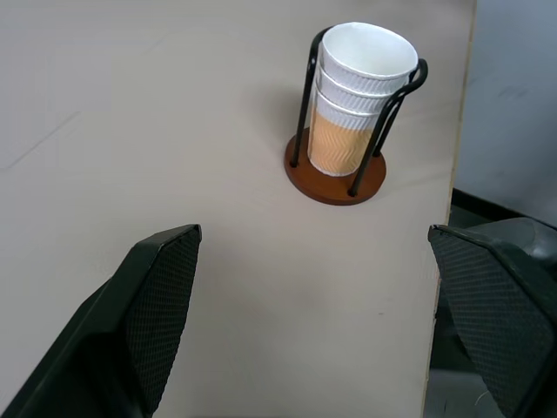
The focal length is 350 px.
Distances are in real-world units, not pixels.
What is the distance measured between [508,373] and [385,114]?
0.708 feet

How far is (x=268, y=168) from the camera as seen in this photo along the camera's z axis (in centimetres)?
33.9

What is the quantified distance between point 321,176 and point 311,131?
0.045m

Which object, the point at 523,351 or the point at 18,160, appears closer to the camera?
the point at 523,351

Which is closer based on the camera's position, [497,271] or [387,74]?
[497,271]

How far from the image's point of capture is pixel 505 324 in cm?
7.0

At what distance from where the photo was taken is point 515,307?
6.7 centimetres

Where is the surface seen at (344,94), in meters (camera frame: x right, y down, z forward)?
(0.047, -0.085, 0.250)

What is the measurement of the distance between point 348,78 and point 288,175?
11.7 centimetres

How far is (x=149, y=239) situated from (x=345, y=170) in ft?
0.861

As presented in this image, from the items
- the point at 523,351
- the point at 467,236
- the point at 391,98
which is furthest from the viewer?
the point at 391,98

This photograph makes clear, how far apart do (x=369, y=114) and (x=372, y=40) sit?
0.056m

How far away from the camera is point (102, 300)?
0.204 feet

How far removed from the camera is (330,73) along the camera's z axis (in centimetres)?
24.6

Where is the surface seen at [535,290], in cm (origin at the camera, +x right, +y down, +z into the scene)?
(4.9, 1.5, 6.4)

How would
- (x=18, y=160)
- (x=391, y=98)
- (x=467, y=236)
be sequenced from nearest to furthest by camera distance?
1. (x=467, y=236)
2. (x=391, y=98)
3. (x=18, y=160)

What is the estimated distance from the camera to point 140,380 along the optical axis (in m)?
0.064

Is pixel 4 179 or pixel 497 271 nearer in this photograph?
pixel 497 271

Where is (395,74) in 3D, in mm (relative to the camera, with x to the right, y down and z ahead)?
(78, -92, 230)

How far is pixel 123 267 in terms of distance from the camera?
0.230 feet

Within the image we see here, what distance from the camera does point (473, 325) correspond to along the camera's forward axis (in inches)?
3.22

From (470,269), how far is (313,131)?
0.236 meters

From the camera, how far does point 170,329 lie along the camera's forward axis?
0.254ft
